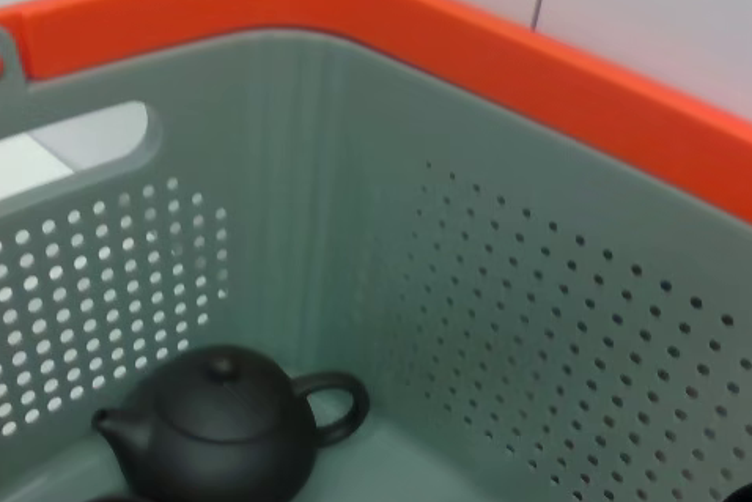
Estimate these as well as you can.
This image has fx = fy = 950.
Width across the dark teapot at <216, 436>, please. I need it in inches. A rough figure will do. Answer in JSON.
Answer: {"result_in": 3}
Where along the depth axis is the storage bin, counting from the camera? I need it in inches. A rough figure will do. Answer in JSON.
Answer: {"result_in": 14}
